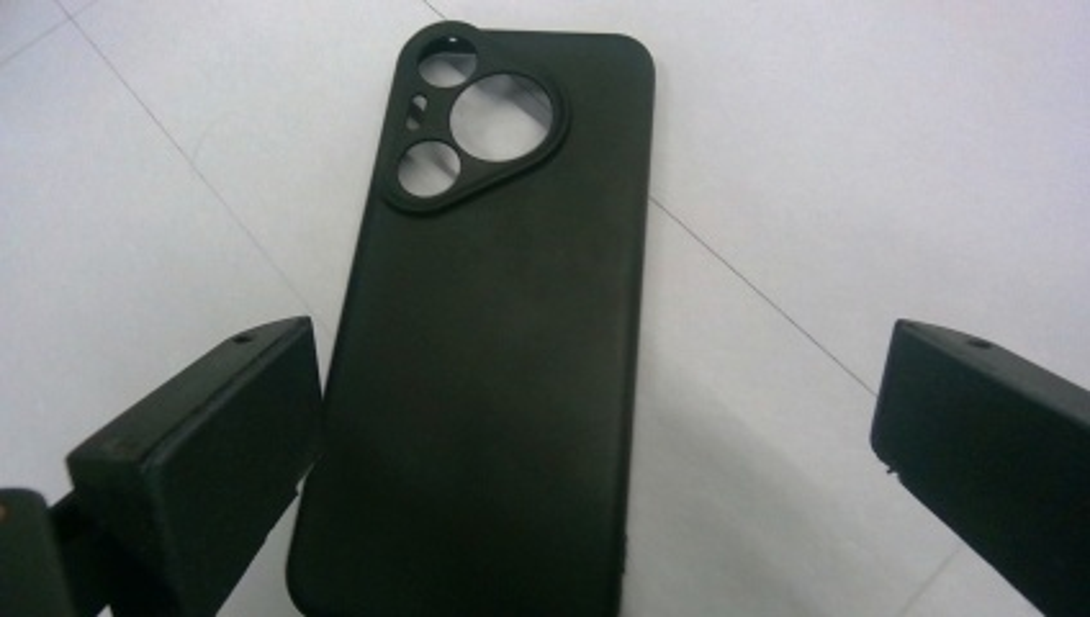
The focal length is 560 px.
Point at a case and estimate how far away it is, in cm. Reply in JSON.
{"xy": [502, 335], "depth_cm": 14.3}
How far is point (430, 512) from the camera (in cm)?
13.2
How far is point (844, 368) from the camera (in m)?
0.14
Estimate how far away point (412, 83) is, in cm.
16.6
